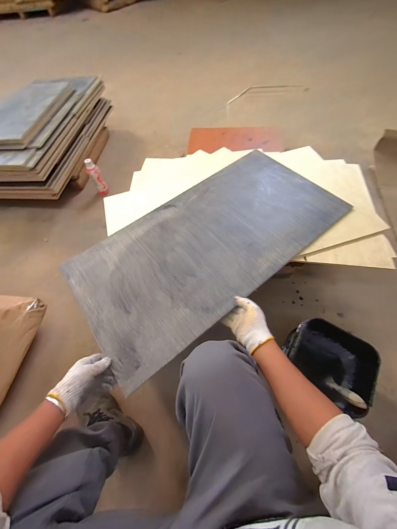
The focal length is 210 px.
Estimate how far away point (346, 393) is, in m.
0.60
